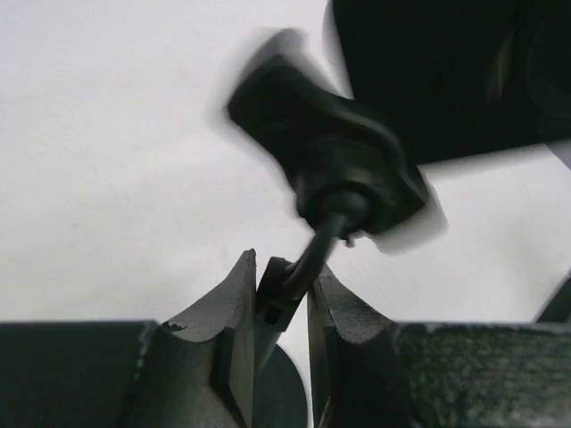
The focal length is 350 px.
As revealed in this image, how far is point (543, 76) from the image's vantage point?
0.10m

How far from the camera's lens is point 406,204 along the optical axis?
0.11 metres

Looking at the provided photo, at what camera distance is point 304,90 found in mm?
95

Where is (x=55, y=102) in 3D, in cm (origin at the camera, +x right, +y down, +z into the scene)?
(-21.0, -10.5, 31.2)

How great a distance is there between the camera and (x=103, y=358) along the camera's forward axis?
0.105ft

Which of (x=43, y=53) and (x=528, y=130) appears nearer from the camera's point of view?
(x=528, y=130)

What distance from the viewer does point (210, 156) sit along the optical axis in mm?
337

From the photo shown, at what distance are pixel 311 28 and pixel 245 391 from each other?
20.52 inches

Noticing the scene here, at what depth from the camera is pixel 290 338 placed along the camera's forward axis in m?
0.28

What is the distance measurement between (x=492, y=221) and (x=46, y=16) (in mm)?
543

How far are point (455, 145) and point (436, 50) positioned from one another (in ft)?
0.12

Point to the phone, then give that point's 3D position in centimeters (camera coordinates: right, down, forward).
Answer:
(447, 72), at (4.8, -4.5, 10.5)

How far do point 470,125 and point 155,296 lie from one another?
23.4 centimetres

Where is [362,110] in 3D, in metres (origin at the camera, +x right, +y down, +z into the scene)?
(0.021, -0.031, 0.100)

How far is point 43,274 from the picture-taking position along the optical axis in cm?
24.5

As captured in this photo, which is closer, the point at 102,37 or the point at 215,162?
the point at 215,162

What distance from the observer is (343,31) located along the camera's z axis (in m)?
0.10

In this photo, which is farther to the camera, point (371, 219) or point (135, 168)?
point (135, 168)
